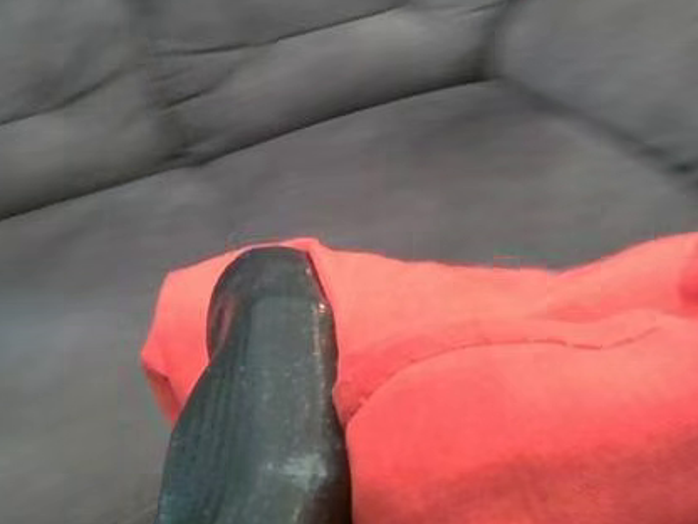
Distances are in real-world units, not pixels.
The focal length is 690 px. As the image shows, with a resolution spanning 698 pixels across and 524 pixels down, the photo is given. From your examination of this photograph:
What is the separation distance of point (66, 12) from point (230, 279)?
91.1cm

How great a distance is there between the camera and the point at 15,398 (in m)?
0.587

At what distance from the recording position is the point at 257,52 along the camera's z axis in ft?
2.992

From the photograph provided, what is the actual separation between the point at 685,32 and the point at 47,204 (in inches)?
32.21

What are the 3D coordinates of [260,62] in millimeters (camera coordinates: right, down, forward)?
(-121, -274, 914)

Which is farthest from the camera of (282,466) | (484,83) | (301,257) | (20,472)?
(484,83)

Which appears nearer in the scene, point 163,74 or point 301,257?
point 301,257

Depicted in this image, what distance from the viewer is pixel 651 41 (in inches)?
32.28

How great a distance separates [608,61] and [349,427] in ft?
2.876

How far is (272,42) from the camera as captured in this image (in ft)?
2.992

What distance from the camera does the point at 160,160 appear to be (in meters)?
0.927

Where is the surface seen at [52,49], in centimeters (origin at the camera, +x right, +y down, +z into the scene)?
(-39.2, -28.2, 85.4)

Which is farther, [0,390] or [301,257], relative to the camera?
[0,390]

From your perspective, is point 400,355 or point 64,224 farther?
point 64,224

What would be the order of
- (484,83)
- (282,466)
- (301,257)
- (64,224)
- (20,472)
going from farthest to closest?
(484,83) > (64,224) > (20,472) > (301,257) > (282,466)

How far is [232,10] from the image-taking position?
2.927 ft

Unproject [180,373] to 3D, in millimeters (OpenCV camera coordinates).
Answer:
(-25, 17, 101)

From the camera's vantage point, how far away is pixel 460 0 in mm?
955

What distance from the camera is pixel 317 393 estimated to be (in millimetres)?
62

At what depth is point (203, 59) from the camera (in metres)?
0.904

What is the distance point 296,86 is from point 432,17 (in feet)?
0.710

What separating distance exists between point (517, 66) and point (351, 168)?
0.314m

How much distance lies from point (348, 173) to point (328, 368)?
2.423 ft
